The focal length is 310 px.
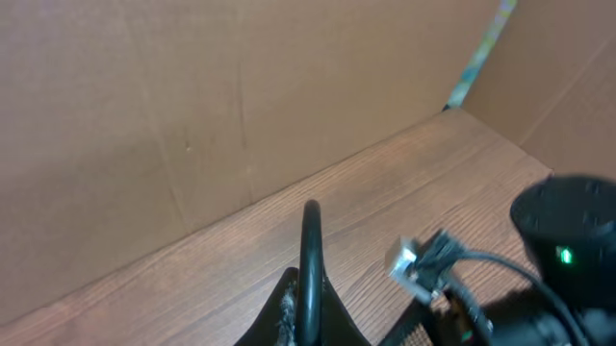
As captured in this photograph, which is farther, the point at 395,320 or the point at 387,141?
the point at 387,141

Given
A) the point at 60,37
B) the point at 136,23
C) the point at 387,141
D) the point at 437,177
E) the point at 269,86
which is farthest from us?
the point at 387,141

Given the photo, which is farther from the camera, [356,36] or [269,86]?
[356,36]

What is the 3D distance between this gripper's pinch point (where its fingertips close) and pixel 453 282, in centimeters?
17.5

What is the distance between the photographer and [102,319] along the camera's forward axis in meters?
0.53

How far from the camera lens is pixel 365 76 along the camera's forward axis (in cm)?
64.4

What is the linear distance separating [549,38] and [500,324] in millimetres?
833

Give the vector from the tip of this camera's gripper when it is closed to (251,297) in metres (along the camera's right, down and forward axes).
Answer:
(-0.104, 0.193, 0.476)

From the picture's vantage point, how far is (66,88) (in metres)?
0.34

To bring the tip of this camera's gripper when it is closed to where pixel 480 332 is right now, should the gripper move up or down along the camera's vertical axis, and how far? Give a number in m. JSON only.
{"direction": "down", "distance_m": 0.075}

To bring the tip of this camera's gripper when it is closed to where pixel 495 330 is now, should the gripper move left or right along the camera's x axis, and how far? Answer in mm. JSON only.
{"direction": "right", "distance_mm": 134}

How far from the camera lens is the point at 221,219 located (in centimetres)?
67.4

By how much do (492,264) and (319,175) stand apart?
0.43 meters

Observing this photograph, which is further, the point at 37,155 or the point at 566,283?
the point at 37,155

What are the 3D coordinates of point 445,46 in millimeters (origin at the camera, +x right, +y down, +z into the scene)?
(329, -307, 750)

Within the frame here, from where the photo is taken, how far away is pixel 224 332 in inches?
20.90

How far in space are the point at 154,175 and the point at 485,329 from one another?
473 millimetres

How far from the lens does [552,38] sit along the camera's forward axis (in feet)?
2.48

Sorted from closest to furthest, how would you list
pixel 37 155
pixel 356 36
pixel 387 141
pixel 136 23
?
pixel 136 23, pixel 37 155, pixel 356 36, pixel 387 141

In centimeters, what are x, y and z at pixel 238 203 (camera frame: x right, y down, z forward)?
(-15.2, 6.3, 67.4)

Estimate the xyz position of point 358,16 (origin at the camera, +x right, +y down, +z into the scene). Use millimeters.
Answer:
(83, -265, 524)

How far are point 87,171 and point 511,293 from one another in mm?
503

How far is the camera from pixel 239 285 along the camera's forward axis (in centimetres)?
58.5

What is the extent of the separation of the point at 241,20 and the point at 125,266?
493 mm

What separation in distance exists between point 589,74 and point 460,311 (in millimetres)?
803

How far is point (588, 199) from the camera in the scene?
0.19m

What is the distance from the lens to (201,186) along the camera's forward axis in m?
0.57
